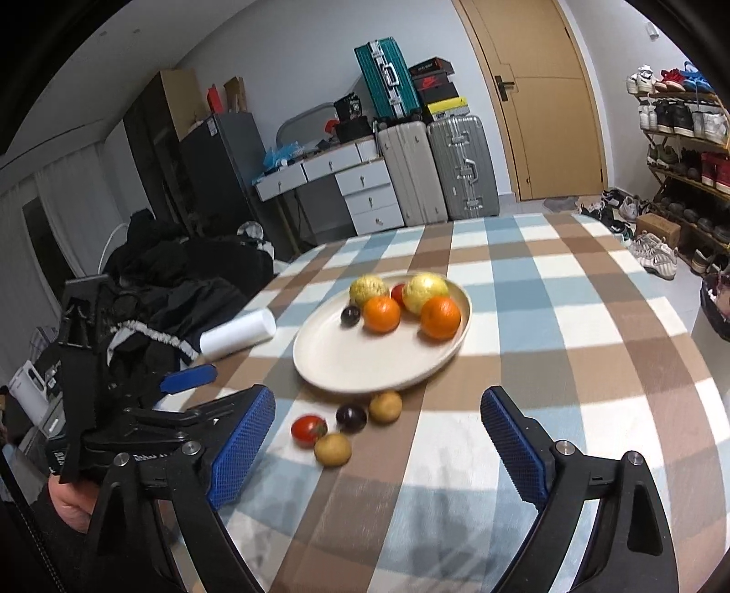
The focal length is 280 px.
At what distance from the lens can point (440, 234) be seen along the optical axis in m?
0.550

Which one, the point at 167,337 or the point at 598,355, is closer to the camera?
the point at 598,355

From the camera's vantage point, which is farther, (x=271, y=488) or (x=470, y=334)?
(x=470, y=334)

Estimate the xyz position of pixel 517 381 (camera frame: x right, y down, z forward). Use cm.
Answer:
(12.1, 5.7, 21.7)

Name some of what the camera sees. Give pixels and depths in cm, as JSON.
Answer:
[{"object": "dark plum", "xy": [351, 418], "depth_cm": 22.1}, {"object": "small red tomato", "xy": [398, 292], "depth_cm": 34.2}]

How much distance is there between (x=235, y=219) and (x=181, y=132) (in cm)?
122.2

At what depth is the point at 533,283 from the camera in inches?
12.66

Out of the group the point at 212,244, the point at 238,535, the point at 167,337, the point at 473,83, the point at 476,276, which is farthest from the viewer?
the point at 473,83

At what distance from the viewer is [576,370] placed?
19.9 centimetres

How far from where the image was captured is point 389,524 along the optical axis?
151 mm

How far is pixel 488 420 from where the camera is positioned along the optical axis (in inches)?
4.07

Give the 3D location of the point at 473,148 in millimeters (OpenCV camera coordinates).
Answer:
(646, -1132, 1569)

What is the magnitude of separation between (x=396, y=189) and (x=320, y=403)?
1.890 meters

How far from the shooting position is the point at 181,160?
1984 mm

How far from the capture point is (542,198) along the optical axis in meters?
2.272

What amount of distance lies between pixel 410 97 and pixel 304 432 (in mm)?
2105

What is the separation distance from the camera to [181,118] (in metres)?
1.767

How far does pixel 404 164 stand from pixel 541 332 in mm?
1830
